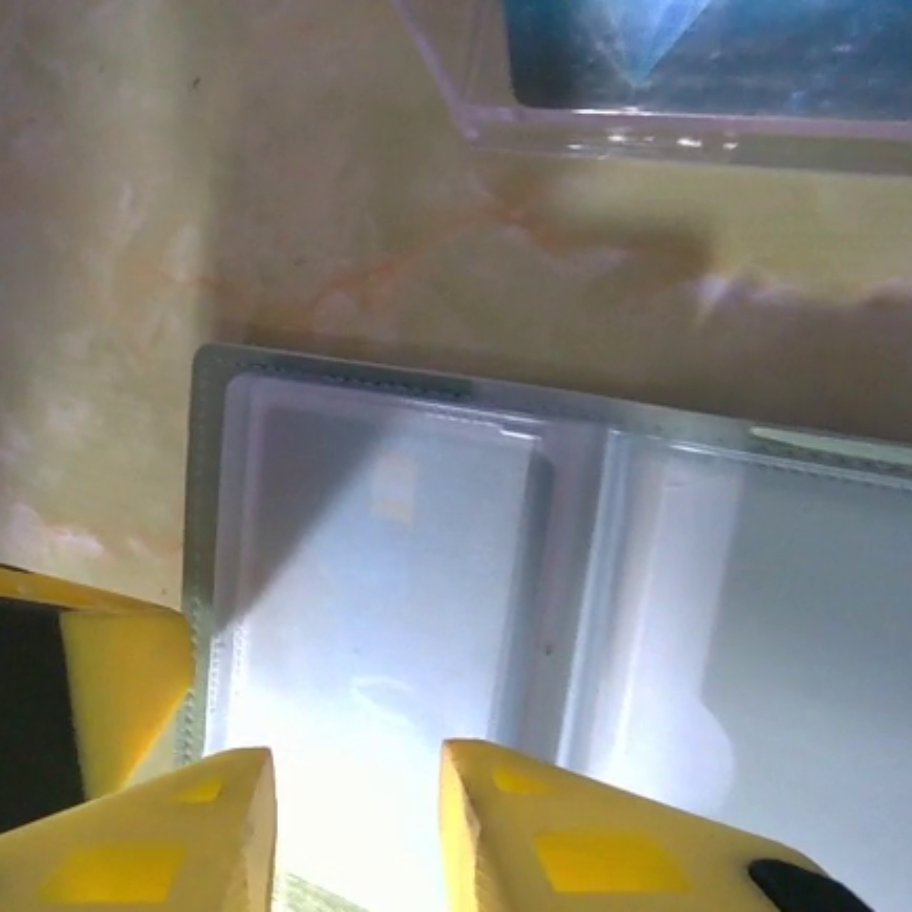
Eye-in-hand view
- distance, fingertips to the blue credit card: 10.4 centimeters
